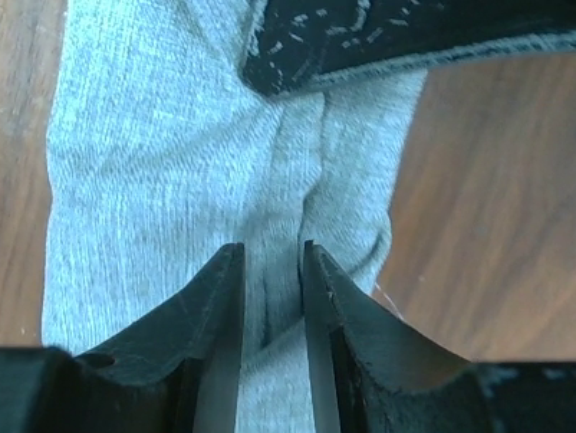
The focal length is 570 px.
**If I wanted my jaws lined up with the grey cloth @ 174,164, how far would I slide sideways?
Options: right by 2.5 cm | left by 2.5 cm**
left by 2.5 cm

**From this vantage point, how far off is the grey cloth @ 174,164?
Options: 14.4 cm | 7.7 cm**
14.4 cm

